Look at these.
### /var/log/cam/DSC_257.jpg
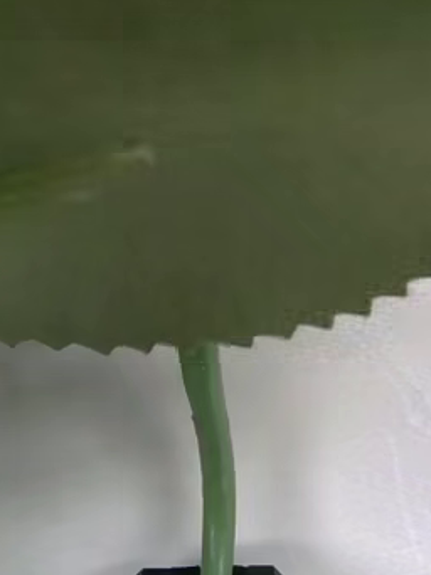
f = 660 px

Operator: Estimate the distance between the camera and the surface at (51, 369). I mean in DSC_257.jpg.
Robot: The depth is 10.4 cm.
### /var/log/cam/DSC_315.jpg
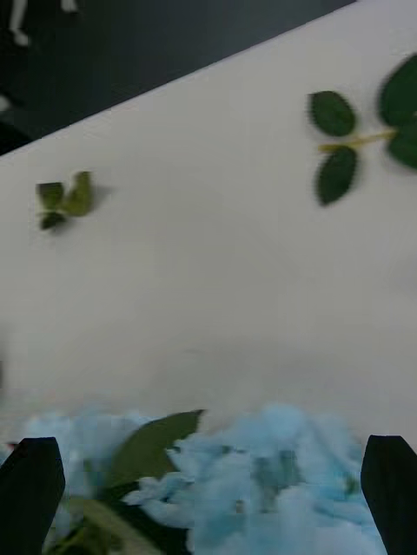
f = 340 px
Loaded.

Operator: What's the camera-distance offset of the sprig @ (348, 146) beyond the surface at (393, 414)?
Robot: Around 3.4 cm deeper.
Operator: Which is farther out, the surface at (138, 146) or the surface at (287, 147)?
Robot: The surface at (138, 146) is farther.
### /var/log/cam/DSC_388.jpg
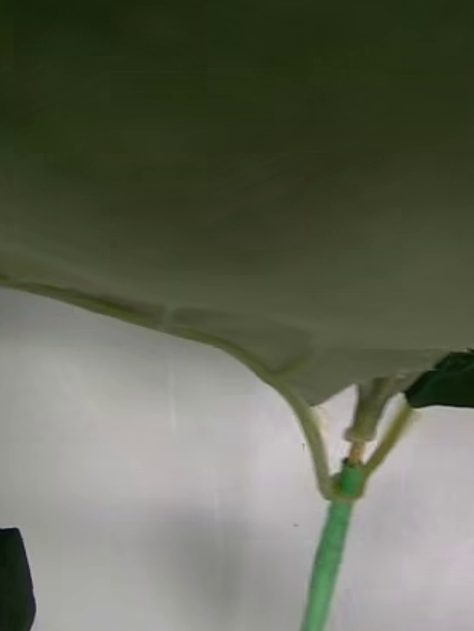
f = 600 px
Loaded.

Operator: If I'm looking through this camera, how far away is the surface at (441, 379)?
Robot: Its depth is about 13.3 cm.
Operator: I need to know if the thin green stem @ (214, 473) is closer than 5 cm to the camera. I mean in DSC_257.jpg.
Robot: No
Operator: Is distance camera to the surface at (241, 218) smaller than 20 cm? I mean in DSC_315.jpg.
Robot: No
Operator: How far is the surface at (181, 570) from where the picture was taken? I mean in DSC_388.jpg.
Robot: It's about 15.9 cm away.
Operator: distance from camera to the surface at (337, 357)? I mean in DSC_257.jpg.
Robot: Approximately 10.5 cm.
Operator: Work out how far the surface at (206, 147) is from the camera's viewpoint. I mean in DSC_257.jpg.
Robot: Roughly 8.8 cm.
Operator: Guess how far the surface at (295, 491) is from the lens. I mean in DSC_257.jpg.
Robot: Somewhere near 10.8 cm.
